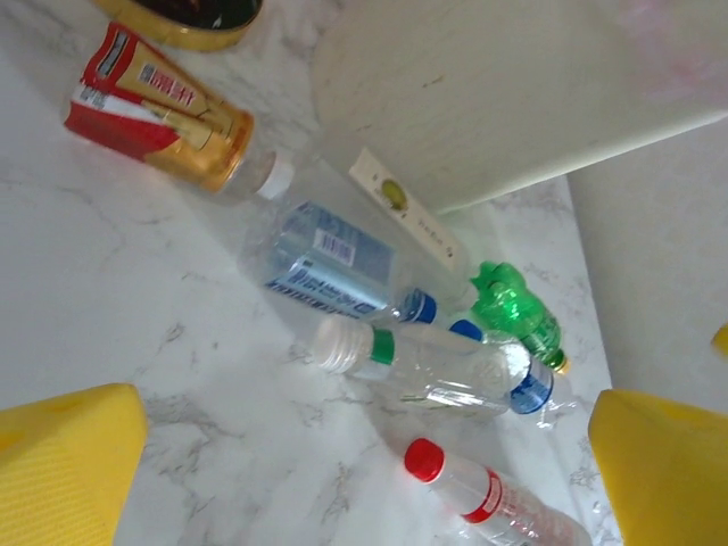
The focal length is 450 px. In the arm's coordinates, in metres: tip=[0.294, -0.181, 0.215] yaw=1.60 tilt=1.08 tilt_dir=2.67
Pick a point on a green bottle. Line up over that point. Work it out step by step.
Green bottle: pixel (506, 307)
Going straight down, the gripper lands at: (115, 424)
Error right in the image ≈ 0.319 m
Error up in the image ≈ 0.118 m
Image right, in the arm's axes = (cos(yaw), sin(yaw)) = (cos(1.60), sin(1.60)) = (-0.029, 1.000)
Image up, in the arm's axes = (-sin(yaw), cos(yaw)) = (-1.000, -0.029)
Move = error right × image right + error up × image up = 0.319 × (-0.029, 1.000) + 0.118 × (-1.000, -0.029) = (-0.127, 0.316) m
New position = tip + move = (0.294, -0.181) + (-0.127, 0.316) = (0.167, 0.135) m
Distance to move = √((-0.127)² + 0.316²) = 0.341 m
Lined up before moving (within 0.02 m)? 0.341 ≥ 0.02, so no
